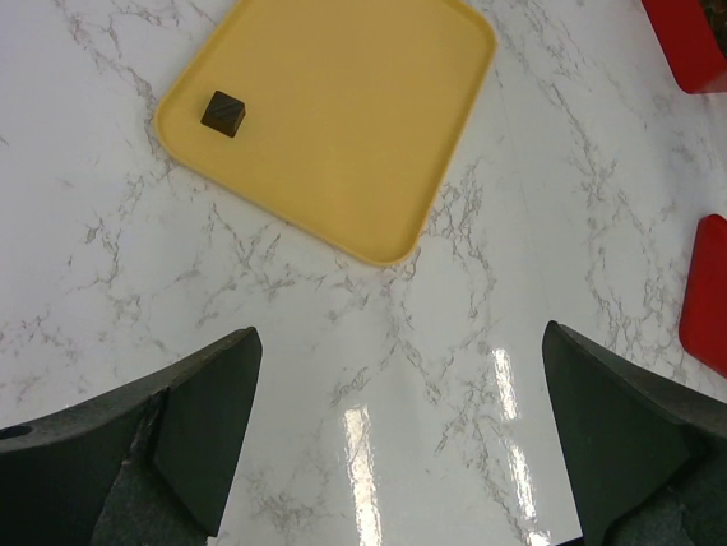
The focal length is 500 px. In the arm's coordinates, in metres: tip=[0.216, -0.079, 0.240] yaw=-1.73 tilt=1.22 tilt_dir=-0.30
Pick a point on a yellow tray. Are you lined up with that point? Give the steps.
Yellow tray: at (355, 66)
Where the gripper would land, going straight down: (279, 396)
Error right in the picture ≈ 0.044 m
Error up in the picture ≈ 0.290 m
Picture right, in the arm's axes = (cos(yaw), sin(yaw)) = (cos(-1.73), sin(-1.73)) = (-0.159, -0.987)
Picture up, in the arm's axes = (-sin(yaw), cos(yaw)) = (0.987, -0.159)
Move = error right * picture right + error up * picture up = 0.044 * (-0.159, -0.987) + 0.290 * (0.987, -0.159) = (0.279, -0.090) m
New position = tip + move = (0.216, -0.079) + (0.279, -0.090) = (0.495, -0.169) m
Distance to move = sqrt(0.279^2 + (-0.090)^2) = 0.293 m
Lined up (within 0.02 m)? 0.293 >= 0.02, so no
